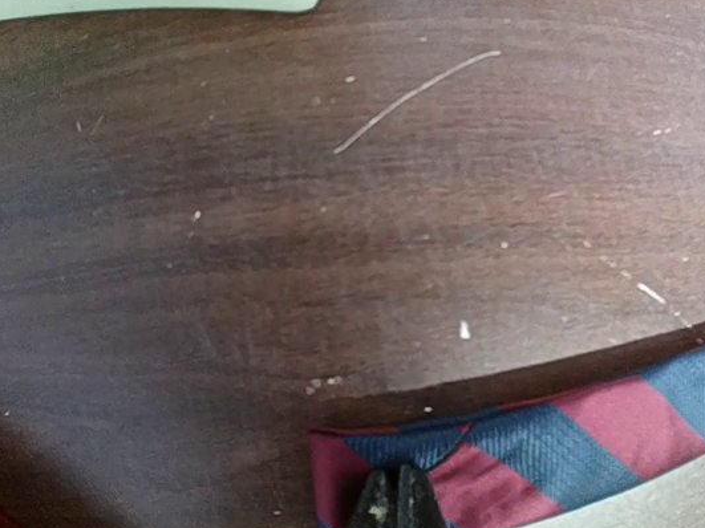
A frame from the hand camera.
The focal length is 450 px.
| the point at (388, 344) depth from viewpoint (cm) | 10.6 |
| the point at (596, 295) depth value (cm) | 10.9 |
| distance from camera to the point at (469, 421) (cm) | 10.5 |
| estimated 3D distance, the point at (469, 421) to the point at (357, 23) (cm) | 10.8 |
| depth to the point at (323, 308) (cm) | 10.5 |
